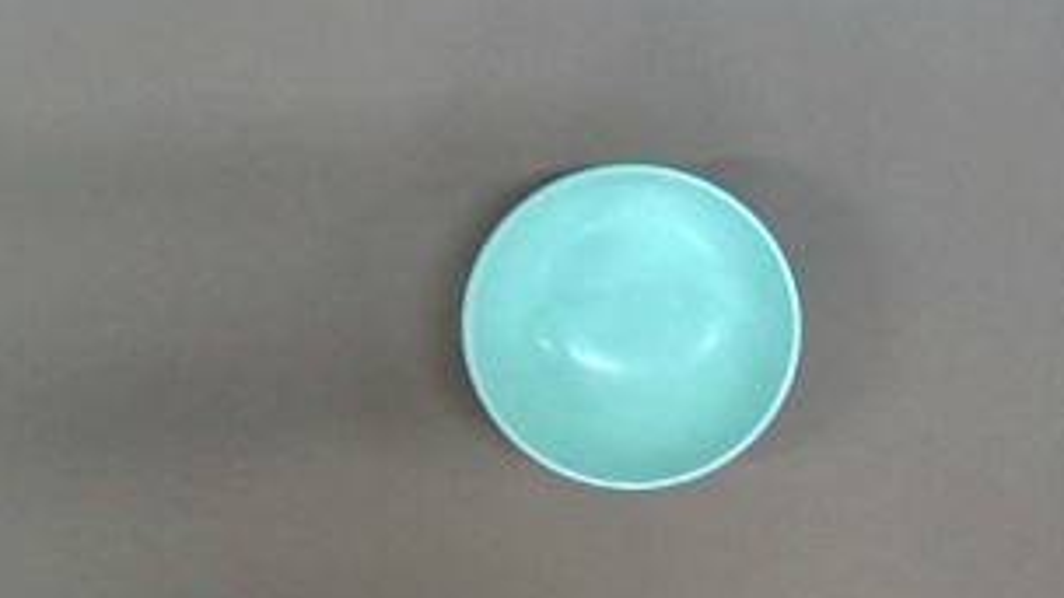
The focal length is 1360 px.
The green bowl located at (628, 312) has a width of 14 cm.
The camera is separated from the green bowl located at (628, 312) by 57 cm.
